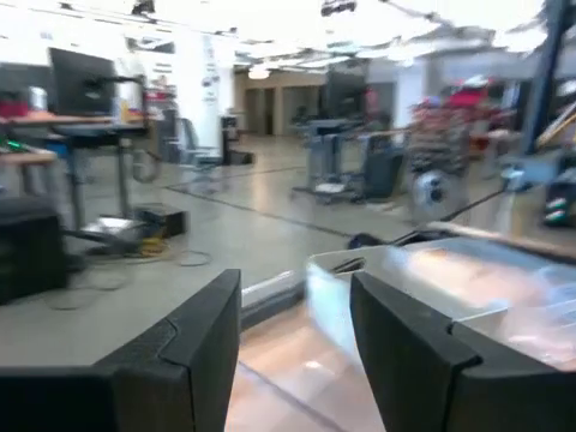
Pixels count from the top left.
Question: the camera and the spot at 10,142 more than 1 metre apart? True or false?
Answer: True.

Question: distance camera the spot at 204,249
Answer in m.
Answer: About 3.43 metres.

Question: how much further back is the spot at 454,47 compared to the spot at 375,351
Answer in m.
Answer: About 4.74 metres.

